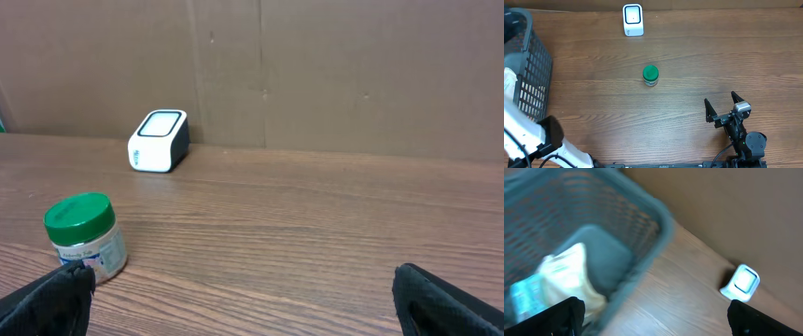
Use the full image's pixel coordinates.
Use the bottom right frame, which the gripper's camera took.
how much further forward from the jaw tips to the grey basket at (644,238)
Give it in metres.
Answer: ~0.327m
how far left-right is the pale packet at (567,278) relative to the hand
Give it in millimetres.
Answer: left by 245mm
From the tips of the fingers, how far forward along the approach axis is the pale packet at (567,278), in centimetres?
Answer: ~27.9cm
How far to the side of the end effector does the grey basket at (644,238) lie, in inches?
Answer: left by 1.1in
